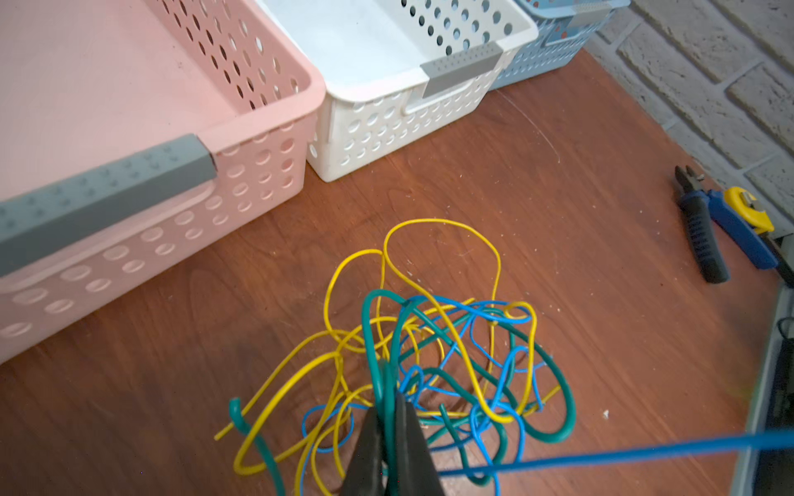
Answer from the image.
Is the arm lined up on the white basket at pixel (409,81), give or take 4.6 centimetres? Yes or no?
no
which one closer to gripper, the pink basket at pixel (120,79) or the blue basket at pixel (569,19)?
the pink basket
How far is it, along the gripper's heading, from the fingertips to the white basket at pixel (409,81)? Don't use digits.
twelve centimetres
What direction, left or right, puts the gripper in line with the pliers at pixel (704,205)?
right
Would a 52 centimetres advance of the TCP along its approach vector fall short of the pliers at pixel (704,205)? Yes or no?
no
